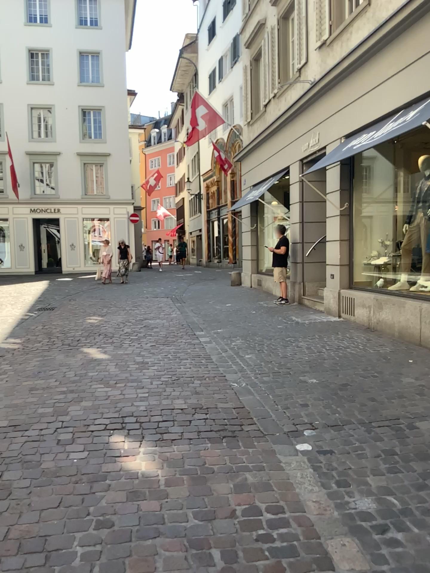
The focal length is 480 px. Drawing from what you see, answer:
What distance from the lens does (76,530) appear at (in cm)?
217

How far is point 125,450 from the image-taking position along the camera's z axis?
9.86ft

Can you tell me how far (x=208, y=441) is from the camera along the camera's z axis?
124 inches

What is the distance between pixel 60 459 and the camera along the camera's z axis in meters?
2.88

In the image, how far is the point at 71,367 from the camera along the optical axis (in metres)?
4.89

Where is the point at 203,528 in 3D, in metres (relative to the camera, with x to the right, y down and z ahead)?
(-0.06, 1.11, 2.18)

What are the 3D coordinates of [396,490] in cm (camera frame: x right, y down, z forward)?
(96, 109, 253)

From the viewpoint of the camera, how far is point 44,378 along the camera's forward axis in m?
4.51

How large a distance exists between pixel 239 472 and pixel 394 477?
87 cm

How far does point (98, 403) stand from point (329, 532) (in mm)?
2251

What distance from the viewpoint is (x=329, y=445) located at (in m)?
3.10

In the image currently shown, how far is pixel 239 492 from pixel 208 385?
1.96 m

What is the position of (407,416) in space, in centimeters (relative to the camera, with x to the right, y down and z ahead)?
(142, 97, 353)

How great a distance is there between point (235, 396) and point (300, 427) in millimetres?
839

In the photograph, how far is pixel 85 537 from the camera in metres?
2.12

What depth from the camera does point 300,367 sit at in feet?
16.3
